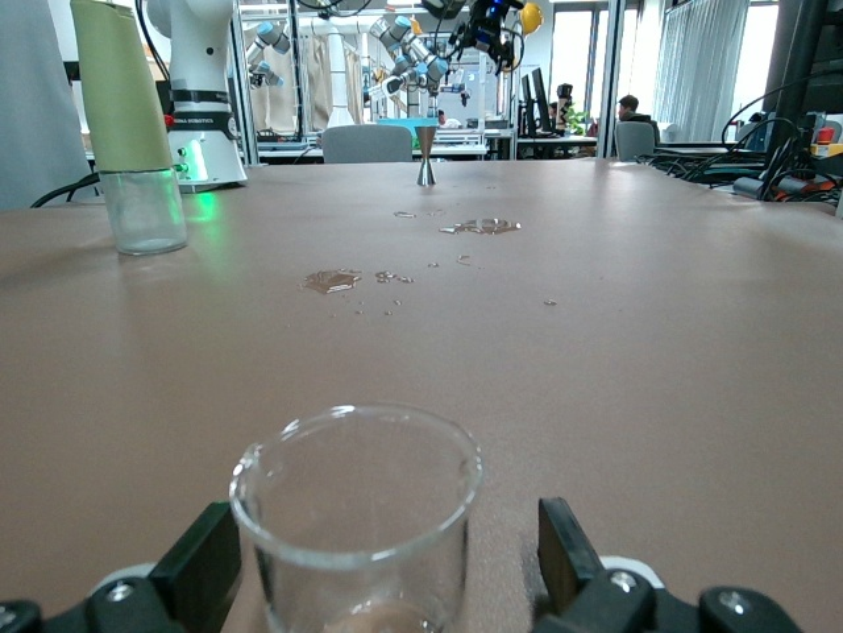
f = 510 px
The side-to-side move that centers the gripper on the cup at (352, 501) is 14 millimetres left.
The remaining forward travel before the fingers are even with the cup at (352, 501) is 12 millimetres.
